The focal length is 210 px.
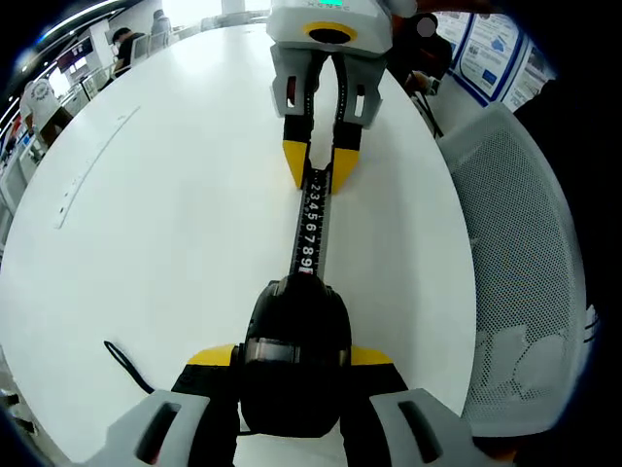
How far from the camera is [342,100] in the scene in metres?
0.135

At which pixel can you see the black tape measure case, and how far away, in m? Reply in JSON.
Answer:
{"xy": [296, 361], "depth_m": 0.067}

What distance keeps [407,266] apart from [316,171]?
126 mm

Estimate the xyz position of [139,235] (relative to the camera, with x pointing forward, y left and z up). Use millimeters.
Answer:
(164, 163, 11)

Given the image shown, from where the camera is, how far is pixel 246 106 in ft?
0.819

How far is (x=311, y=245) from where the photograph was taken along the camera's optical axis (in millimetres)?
166

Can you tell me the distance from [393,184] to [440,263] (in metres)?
0.102

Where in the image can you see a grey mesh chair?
(525, 244)

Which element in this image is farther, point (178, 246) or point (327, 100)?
point (327, 100)

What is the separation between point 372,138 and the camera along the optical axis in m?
0.240

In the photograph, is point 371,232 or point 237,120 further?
point 237,120

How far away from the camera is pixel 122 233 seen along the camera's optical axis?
162 millimetres

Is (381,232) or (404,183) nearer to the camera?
(381,232)

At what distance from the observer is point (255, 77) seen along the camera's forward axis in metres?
0.298

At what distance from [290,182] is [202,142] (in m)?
0.132

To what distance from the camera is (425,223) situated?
0.645ft

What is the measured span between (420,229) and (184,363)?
0.842ft

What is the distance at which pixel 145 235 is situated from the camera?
6.46 inches

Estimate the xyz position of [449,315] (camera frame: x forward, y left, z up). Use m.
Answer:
(0.160, -0.150, -0.069)
